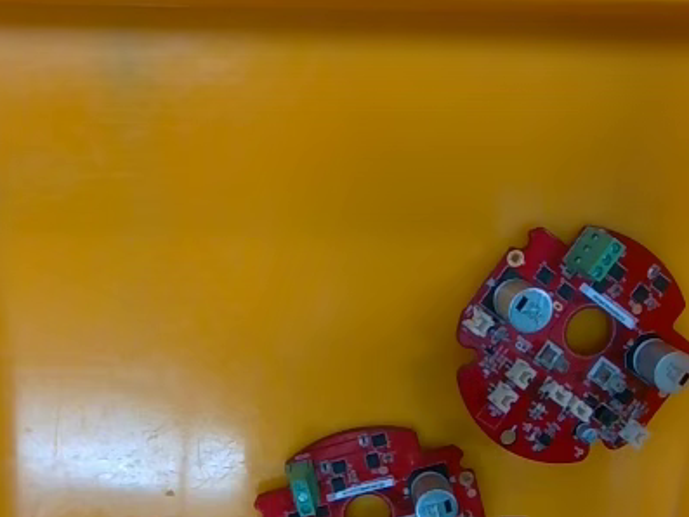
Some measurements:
Prompt: Tell me if the silver cylinder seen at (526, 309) is up or down from the red circuit board seen at (344, 467) in this photo. Format: JSON
Response: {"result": "up"}

Prompt: Is the silver cylinder more than 0.85 centimeters wide from edge to edge? Format: JSON
Response: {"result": true}

Prompt: If the silver cylinder were picked up and set down at the red circuit board seen at (344, 467), which way would it have moved across the image: left or right? Format: JSON
Response: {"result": "left"}

